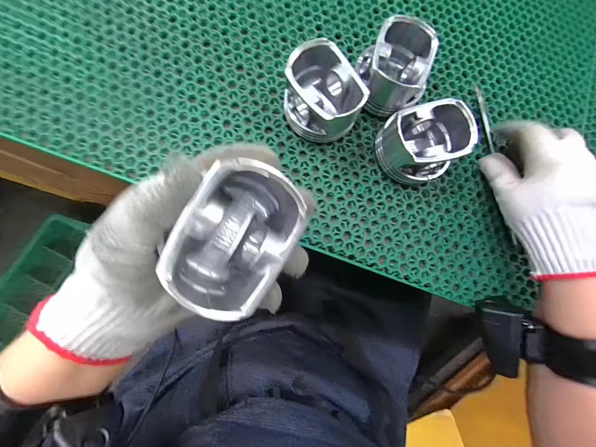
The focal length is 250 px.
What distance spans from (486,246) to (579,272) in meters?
0.079

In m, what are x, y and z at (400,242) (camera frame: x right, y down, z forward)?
(0.105, 0.019, 0.261)

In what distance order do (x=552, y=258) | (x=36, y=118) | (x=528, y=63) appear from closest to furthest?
(x=552, y=258)
(x=36, y=118)
(x=528, y=63)

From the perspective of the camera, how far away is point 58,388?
0.505 feet

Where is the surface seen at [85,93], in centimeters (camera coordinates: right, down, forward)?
(-20.5, -12.5, 24.5)

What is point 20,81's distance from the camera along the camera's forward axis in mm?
239

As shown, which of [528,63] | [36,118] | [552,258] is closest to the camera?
[552,258]

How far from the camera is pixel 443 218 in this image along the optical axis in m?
0.268

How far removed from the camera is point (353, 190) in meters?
0.262

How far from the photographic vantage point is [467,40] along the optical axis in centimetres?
29.9

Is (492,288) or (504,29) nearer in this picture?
(492,288)

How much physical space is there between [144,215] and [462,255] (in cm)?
28.6

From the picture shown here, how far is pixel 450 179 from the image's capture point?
27.4 cm

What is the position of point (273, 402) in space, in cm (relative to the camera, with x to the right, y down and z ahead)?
(-2.3, 17.2, 24.3)

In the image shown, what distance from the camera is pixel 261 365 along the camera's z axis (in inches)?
11.52

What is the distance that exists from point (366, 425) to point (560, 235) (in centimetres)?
26.6

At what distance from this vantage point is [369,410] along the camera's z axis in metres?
0.296

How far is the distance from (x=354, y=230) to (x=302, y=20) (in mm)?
237

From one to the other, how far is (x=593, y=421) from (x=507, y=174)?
0.203 metres

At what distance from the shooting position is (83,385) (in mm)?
161

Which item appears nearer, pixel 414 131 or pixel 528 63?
pixel 414 131

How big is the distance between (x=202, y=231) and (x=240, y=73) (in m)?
0.217

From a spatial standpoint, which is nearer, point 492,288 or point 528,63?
point 492,288
